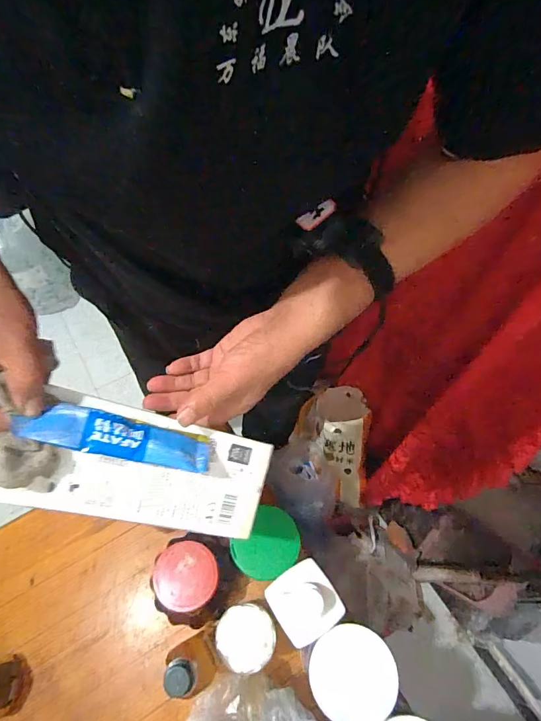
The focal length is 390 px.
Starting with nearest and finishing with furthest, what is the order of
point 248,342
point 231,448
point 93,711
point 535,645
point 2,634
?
point 248,342
point 231,448
point 93,711
point 2,634
point 535,645

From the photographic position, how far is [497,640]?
0.974 meters

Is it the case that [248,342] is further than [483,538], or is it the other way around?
[483,538]

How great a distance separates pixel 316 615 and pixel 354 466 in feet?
1.999

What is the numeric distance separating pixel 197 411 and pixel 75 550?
0.552 meters

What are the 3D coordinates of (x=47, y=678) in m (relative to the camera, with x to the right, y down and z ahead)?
(-0.369, 0.530, 0.593)

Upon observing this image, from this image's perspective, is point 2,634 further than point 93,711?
Yes

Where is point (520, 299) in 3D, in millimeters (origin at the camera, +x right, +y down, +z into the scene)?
(314, -71, 520)

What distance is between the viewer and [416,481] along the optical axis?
3.320 ft

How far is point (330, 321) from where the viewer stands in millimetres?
353

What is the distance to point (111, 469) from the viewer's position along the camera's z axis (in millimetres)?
351

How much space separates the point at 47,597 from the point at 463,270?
889 mm

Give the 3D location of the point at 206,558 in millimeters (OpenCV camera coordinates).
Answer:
(-99, 302, 565)

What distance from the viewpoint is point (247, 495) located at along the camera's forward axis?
15.91 inches

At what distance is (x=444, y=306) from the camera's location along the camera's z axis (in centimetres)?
68.1

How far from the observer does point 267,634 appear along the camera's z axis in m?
0.500

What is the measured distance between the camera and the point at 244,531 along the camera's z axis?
397 millimetres

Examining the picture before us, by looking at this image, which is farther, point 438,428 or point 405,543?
point 405,543

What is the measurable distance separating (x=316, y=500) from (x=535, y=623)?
22.79 inches

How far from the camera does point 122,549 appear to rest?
2.265 ft

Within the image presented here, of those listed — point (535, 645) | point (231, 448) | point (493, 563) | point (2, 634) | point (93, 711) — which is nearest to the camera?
point (231, 448)

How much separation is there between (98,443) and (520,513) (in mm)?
1294

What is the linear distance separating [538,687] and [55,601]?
1103mm
